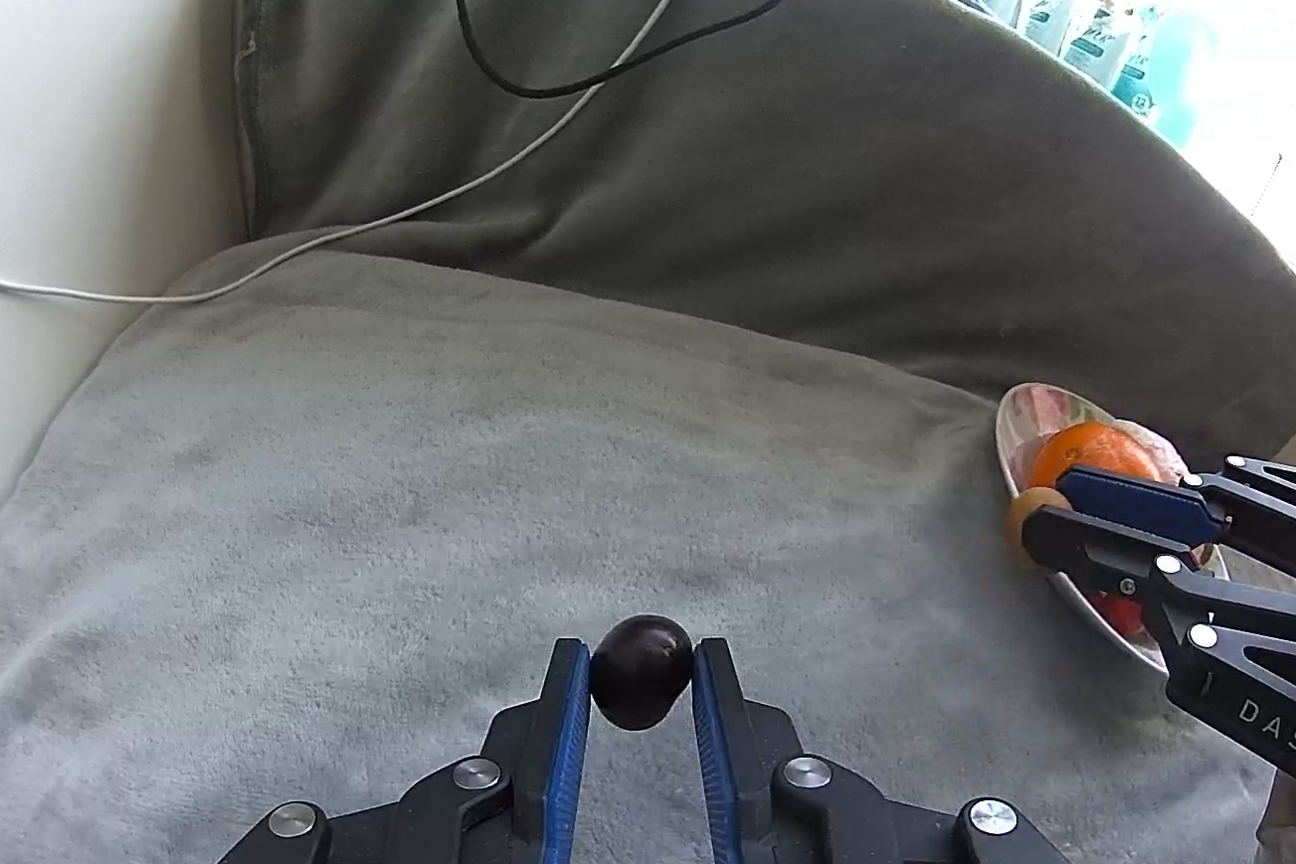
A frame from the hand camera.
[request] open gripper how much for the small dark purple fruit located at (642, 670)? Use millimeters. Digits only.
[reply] 18
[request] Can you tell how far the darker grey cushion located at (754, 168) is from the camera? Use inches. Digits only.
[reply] 10.1
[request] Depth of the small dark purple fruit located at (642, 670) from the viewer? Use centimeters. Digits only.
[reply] 11.0
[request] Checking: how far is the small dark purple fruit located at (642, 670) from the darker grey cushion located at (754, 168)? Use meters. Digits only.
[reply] 0.244
